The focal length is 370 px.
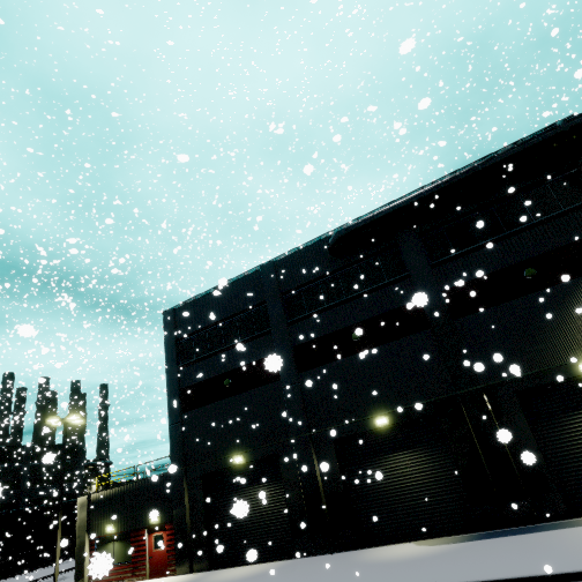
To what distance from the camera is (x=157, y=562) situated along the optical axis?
19.8 metres

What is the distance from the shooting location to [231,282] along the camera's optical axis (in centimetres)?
2343

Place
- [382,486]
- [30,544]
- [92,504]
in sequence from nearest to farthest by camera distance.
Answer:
1. [382,486]
2. [92,504]
3. [30,544]

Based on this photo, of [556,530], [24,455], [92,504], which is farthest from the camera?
[24,455]

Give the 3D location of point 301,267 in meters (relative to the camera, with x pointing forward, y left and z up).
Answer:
(21.19, -0.64, 1.31)

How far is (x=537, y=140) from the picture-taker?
15710mm

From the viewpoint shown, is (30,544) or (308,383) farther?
(30,544)

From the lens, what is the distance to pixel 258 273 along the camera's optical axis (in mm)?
22628

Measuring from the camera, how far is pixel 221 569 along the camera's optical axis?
17568 millimetres

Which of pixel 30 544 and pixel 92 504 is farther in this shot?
pixel 30 544

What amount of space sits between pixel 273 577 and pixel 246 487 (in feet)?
17.7

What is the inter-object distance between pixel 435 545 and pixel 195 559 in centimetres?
1239

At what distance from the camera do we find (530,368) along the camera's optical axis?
1435 centimetres

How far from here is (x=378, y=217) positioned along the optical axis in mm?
18282

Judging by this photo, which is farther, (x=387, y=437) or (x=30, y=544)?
(x=30, y=544)

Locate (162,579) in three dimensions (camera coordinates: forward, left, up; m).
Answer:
(18.72, 6.55, -14.73)

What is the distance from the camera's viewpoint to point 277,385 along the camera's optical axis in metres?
19.5

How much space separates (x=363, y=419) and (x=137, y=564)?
15.3 m

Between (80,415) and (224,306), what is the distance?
42.3ft

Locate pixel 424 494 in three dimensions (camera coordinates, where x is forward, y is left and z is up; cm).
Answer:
(1503, -552, -846)

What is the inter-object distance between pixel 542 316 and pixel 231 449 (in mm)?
16036

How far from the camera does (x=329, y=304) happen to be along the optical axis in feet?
64.2

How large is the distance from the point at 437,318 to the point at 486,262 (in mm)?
3317
